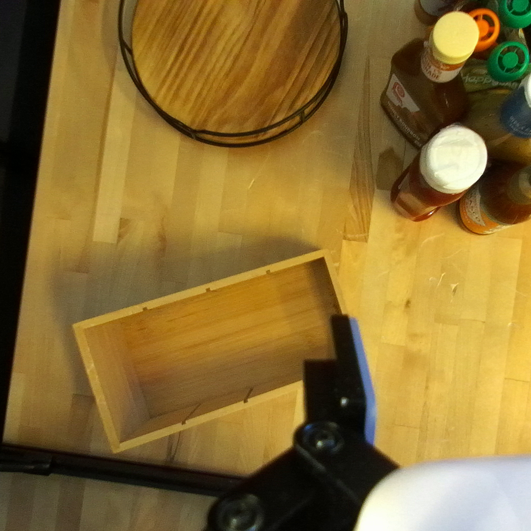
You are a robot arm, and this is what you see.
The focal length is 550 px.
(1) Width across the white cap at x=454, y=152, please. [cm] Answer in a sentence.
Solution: For the white cap at x=454, y=152, the width is 5.8 cm.
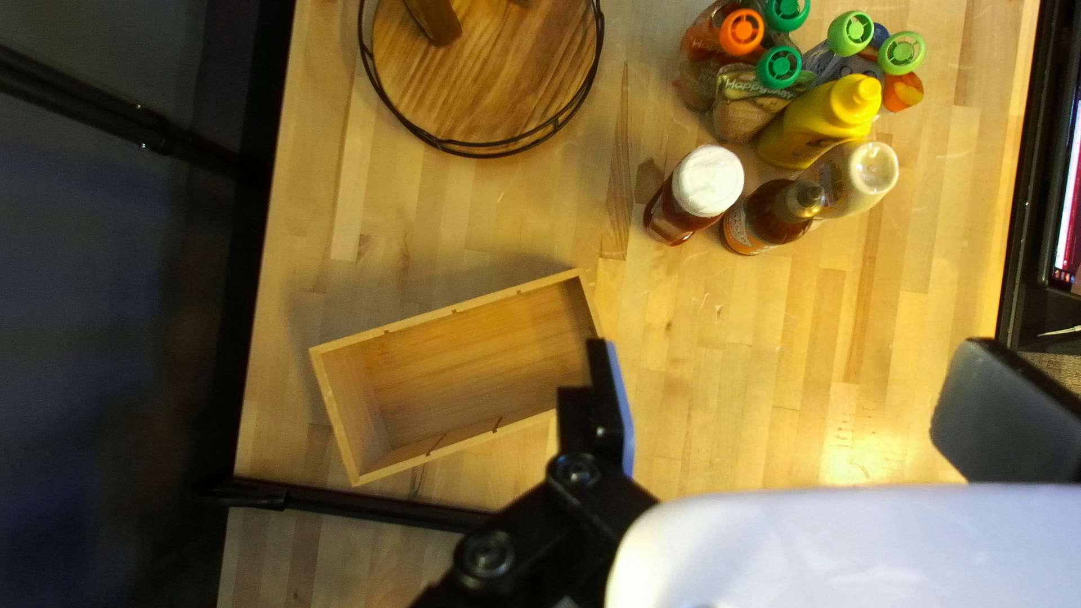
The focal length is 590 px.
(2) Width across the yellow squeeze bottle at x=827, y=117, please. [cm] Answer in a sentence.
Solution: For the yellow squeeze bottle at x=827, y=117, the width is 5.3 cm.
